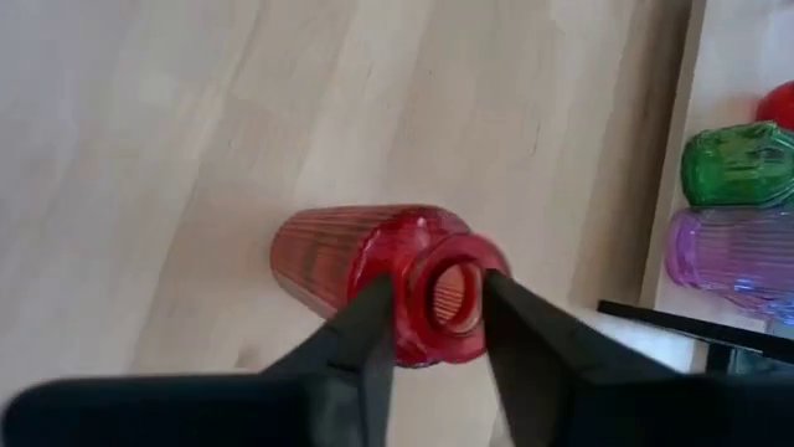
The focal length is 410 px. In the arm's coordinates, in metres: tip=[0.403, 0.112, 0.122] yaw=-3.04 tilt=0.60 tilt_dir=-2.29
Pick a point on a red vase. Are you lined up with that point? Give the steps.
Red vase: at (345, 243)
Going straight down, the gripper lands at: (436, 294)
Gap right in the image ≈ -0.016 m
Gap up in the image ≈ 0.014 m
Image right, in the arm's axes = (cos(yaw), sin(yaw)) = (cos(-3.04), sin(-3.04)) = (-0.995, -0.101)
Image up, in the arm's axes = (-sin(yaw), cos(yaw)) = (0.101, -0.995)
Move = gap right × image right + gap up × image up = -0.016 × (-0.995, -0.101) + 0.014 × (0.101, -0.995) = (0.017, -0.012) m
New position = tip + move = (0.403, 0.112) + (0.017, -0.012) = (0.420, 0.100) m
Length of the move = √(0.017² + (-0.012)²) = 0.021 m
Lined up (within 0.02 m)? 0.021 ≥ 0.02, so no
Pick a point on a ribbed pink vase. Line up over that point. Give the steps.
Ribbed pink vase: at (728, 258)
Going straight down, the gripper lands at: (436, 294)
Gap right in the image ≈ 0.284 m
Gap up in the image ≈ 0.001 m
Image right, in the arm's axes = (cos(yaw), sin(yaw)) = (cos(-3.04), sin(-3.04)) = (-0.995, -0.101)
Image up, in the arm's axes = (-sin(yaw), cos(yaw)) = (0.101, -0.995)
Move = gap right × image right + gap up × image up = 0.284 × (-0.995, -0.101) + 0.001 × (0.101, -0.995) = (-0.282, -0.030) m
New position = tip + move = (0.403, 0.112) + (-0.282, -0.030) = (0.121, 0.082) m
Length of the move = √((-0.282)² + (-0.030)²) = 0.284 m
Lined up already (within 0.02 m)? 0.284 ≥ 0.02, so no
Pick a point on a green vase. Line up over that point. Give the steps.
Green vase: at (737, 163)
Going straight down, the gripper lands at: (436, 294)
Gap right in the image ≈ 0.301 m
Gap up in the image ≈ 0.072 m
Image right, in the arm's axes = (cos(yaw), sin(yaw)) = (cos(-3.04), sin(-3.04)) = (-0.995, -0.101)
Image up, in the arm's axes = (-sin(yaw), cos(yaw)) = (0.101, -0.995)
Move = gap right × image right + gap up × image up = 0.301 × (-0.995, -0.101) + 0.072 × (0.101, -0.995) = (-0.292, -0.102) m
New position = tip + move = (0.403, 0.112) + (-0.292, -0.102) = (0.111, 0.010) m
Length of the move = √((-0.292)² + (-0.102)²) = 0.309 m
Lined up already (within 0.02 m)? 0.309 ≥ 0.02, so no
